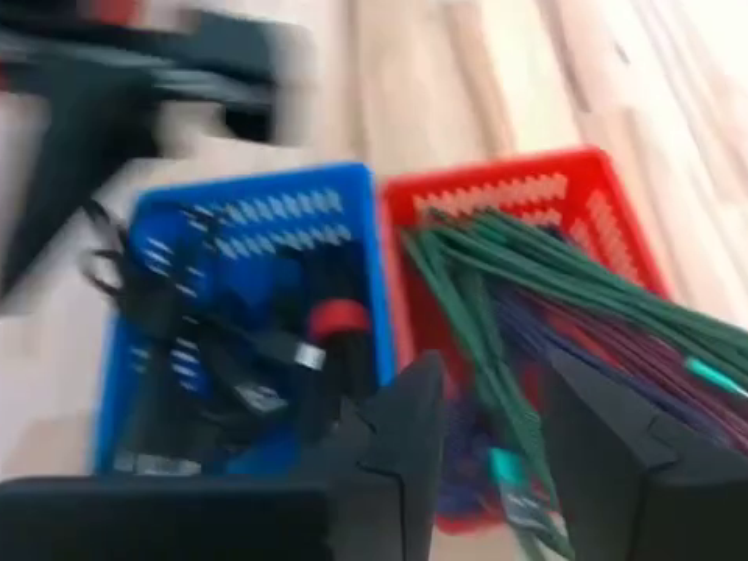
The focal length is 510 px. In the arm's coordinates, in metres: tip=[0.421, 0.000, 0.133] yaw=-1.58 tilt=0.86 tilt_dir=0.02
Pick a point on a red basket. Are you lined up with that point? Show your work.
Red basket: pixel (555, 187)
Going straight down, the gripper lands at: (482, 443)
Offset right in the picture ≈ 0.042 m
Offset up in the picture ≈ 0.129 m
Picture right, in the arm's axes = (cos(yaw), sin(yaw)) = (cos(-1.58), sin(-1.58)) = (-0.009, -1.000)
Picture up, in the arm's axes = (-sin(yaw), cos(yaw)) = (1.000, -0.009)
Move = offset right * picture right + offset up * picture up = 0.042 * (-0.009, -1.000) + 0.129 * (1.000, -0.009) = (0.129, -0.043) m
New position = tip + move = (0.421, 0.000) + (0.129, -0.043) = (0.550, -0.043) m
Distance to move = sqrt(0.129^2 + (-0.043)^2) = 0.136 m
Lined up (within 0.02 m)? 0.136 >= 0.02, so no
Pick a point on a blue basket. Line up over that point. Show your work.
Blue basket: pixel (303, 209)
Going straight down, the gripper lands at: (482, 443)
Offset right in the picture ≈ -0.085 m
Offset up in the picture ≈ 0.117 m
Picture right, in the arm's axes = (cos(yaw), sin(yaw)) = (cos(-1.58), sin(-1.58)) = (-0.009, -1.000)
Picture up, in the arm's axes = (-sin(yaw), cos(yaw)) = (1.000, -0.009)
Move = offset right * picture right + offset up * picture up = -0.085 * (-0.009, -1.000) + 0.117 * (1.000, -0.009) = (0.118, 0.084) m
New position = tip + move = (0.421, 0.000) + (0.118, 0.084) = (0.539, 0.084) m
Distance to move = sqrt(0.118^2 + 0.084^2) = 0.145 m
Lined up before the move (within 0.02 m)? 0.145 >= 0.02, so no
